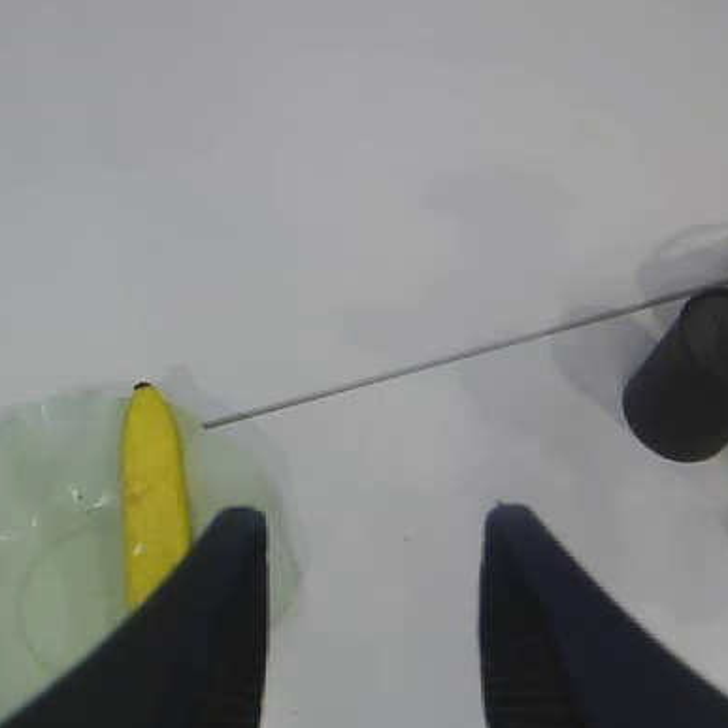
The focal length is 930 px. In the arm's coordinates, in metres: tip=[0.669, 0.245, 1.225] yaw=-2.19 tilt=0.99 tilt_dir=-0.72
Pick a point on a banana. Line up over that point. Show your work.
Banana: at (151, 491)
Where the gripper would land: below the picture
Error right in the picture ≈ -0.067 m
Error up in the picture ≈ 0.192 m
Picture right, in the arm's axes = (cos(yaw), sin(yaw)) = (cos(-2.19), sin(-2.19)) = (-0.580, -0.814)
Picture up, in the arm's axes = (-sin(yaw), cos(yaw)) = (0.814, -0.580)
Move = error right * picture right + error up * picture up = -0.067 * (-0.580, -0.814) + 0.192 * (0.814, -0.580) = (0.195, -0.057) m
New position = tip + move = (0.669, 0.245) + (0.195, -0.057) = (0.864, 0.188) m
Length of the move = sqrt(0.195^2 + (-0.057)^2) = 0.203 m
Already lined up (within 0.02 m)? 0.203 >= 0.02, so no
